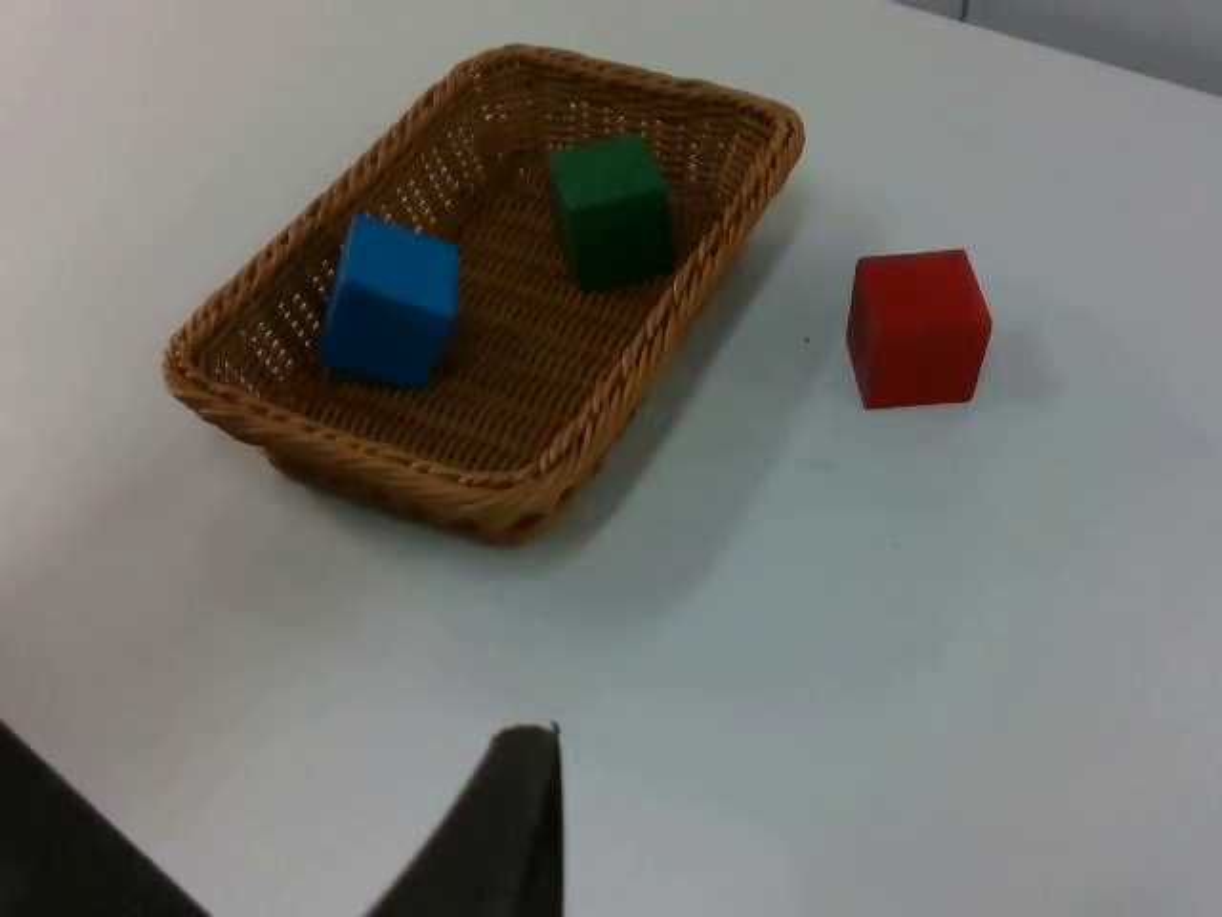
Jaw opening for the blue cube @ column 388, row 325? Answer in a sentence. -> For the blue cube @ column 388, row 325, the width is 5.2 cm.
Can I get the width of the red cube @ column 919, row 314? Answer in a sentence. -> From the image, the width of the red cube @ column 919, row 314 is estimated at 6.5 cm.
Check whether the green cube @ column 608, row 186 measures more than 3 cm from side to side. -> Yes.
How long would a straight line from the red cube @ column 919, row 314 to the basket @ column 482, row 453 be? Answer in a sentence. -> Taking depth into account, the red cube @ column 919, row 314 and the basket @ column 482, row 453 are 20.0 cm apart.
What's the camera's distance to the green cube @ column 608, row 186? Answer in a sentence. -> The camera is separated from the green cube @ column 608, row 186 by 55.5 cm.
